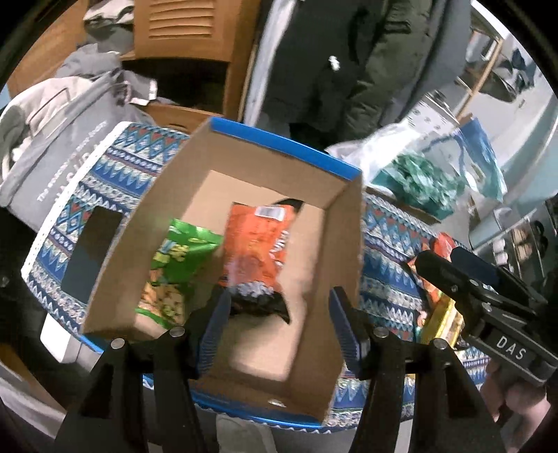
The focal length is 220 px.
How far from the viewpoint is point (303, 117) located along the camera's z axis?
1.609ft

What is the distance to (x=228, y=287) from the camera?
22.1cm

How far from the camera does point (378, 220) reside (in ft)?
1.174

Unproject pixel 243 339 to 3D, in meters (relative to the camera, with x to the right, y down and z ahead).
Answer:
(-0.043, 0.131, 0.243)

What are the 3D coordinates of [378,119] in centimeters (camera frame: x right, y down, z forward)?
(25.6, -29.2, 44.2)

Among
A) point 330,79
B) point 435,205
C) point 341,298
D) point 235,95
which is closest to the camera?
point 341,298

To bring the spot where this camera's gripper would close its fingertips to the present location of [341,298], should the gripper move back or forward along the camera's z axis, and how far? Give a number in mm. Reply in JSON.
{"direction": "back", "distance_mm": 30}

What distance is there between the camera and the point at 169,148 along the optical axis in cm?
34.1

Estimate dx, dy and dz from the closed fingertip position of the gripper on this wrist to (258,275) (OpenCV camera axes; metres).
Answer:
(-0.020, 0.008, 0.092)

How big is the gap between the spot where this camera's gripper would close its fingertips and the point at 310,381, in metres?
0.135

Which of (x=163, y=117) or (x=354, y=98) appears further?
(x=163, y=117)

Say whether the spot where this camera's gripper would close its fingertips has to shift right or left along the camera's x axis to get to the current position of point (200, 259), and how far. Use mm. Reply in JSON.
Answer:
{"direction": "left", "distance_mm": 90}

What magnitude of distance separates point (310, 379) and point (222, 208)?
10.38 inches

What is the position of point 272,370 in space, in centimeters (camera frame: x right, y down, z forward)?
(-0.6, 17.3, 23.2)

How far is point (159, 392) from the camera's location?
1.75 inches

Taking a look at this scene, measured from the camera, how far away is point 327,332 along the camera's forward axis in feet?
0.670

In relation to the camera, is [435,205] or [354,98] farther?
[435,205]

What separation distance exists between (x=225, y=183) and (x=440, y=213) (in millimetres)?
622

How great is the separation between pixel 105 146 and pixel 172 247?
321 millimetres

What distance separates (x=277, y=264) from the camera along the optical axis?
267mm

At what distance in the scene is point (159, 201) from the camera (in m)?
0.214

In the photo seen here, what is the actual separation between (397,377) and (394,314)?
312mm

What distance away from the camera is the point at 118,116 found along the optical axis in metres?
0.338

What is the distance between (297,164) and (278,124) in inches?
19.00

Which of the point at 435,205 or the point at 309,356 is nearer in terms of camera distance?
the point at 309,356

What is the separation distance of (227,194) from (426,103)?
709mm

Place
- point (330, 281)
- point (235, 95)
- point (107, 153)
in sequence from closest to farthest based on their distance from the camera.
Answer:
1. point (330, 281)
2. point (107, 153)
3. point (235, 95)
